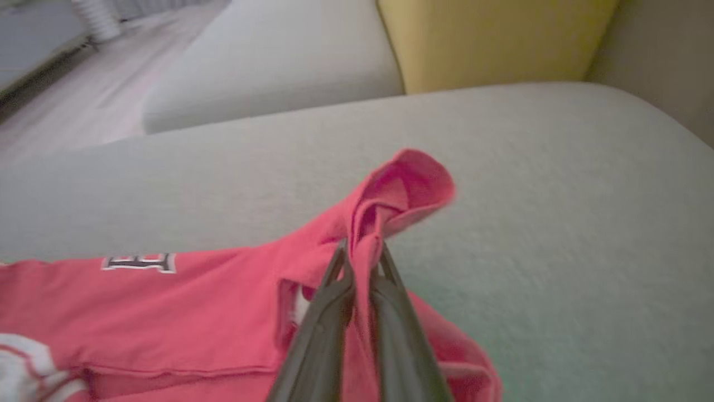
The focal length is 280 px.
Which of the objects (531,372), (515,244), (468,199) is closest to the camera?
(531,372)

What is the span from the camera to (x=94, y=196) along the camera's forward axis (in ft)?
1.027

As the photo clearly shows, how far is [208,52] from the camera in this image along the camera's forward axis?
629mm

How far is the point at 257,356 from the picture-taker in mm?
165

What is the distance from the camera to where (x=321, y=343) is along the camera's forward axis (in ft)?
0.212

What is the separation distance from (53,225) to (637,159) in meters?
0.610

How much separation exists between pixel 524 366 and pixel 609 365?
0.159ft

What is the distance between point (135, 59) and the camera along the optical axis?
1.947 m

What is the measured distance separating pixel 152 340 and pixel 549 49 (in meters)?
0.617

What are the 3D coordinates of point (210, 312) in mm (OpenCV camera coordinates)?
(-103, 62, 191)

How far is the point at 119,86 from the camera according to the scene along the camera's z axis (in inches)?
64.59

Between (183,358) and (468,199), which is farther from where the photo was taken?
(468,199)

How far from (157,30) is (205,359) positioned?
339.4 centimetres

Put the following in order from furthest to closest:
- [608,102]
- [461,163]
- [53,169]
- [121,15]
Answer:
[121,15]
[53,169]
[608,102]
[461,163]

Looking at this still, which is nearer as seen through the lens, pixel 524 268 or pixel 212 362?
pixel 212 362

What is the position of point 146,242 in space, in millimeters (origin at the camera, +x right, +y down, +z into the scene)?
(-195, 18, 250)

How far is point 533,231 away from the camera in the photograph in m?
0.210

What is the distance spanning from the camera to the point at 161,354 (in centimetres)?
17.5

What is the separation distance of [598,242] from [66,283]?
16.44 inches

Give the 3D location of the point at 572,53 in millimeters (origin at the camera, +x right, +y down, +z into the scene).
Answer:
(350, -276, 429)

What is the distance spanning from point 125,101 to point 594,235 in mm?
2057

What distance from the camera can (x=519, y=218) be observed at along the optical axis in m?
0.219
